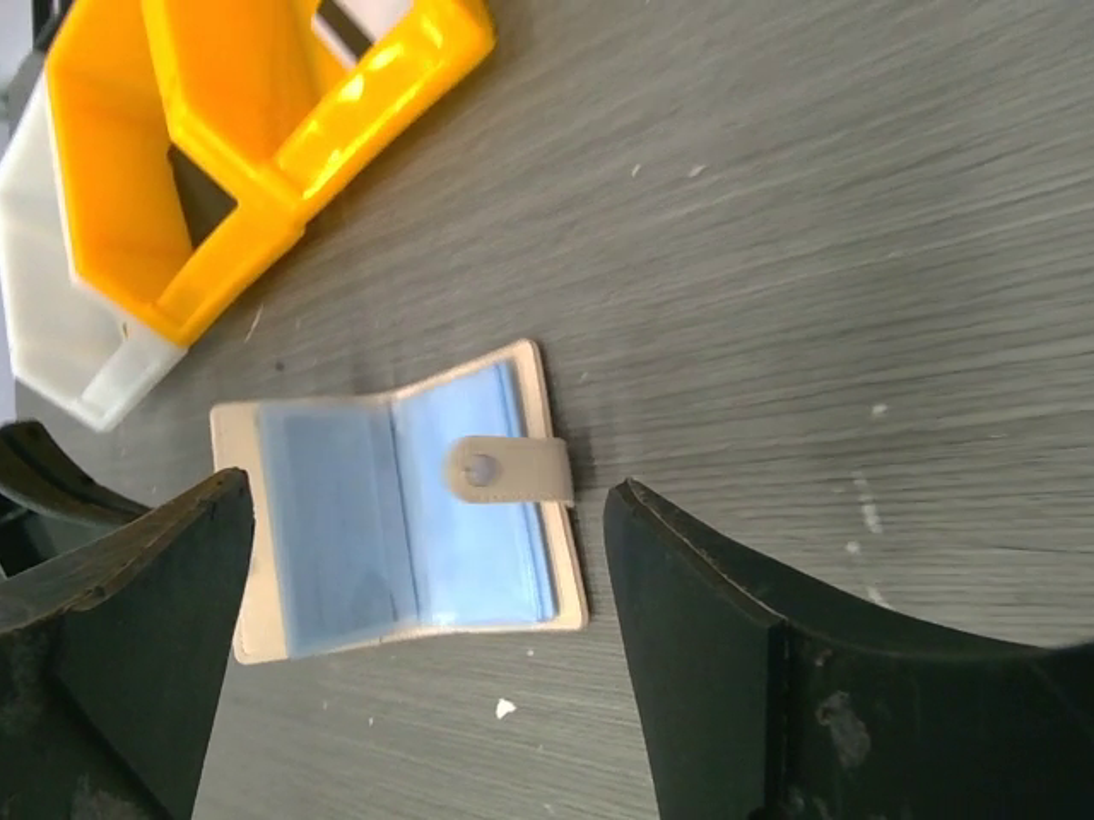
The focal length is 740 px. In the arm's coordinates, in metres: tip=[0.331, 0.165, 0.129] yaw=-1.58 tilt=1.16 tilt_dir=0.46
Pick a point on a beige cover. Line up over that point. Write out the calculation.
Beige cover: pixel (258, 644)
Going straight down, the gripper lands at: (698, 485)
Error right in the image: about -0.134 m
Error up in the image: about -0.060 m
Image right, in the arm's axes = (cos(yaw), sin(yaw)) = (cos(-1.58), sin(-1.58)) = (-0.009, -1.000)
Image up, in the arm's axes = (-sin(yaw), cos(yaw)) = (1.000, -0.009)
Move = error right * image right + error up * image up = -0.134 * (-0.009, -1.000) + (-0.060) * (1.000, -0.009) = (-0.059, 0.135) m
New position = tip + move = (0.331, 0.165) + (-0.059, 0.135) = (0.272, 0.300) m
Length of the move = sqrt((-0.059)^2 + 0.135^2) = 0.147 m
Lined up before the move (within 0.02 m)? 0.147 >= 0.02, so no
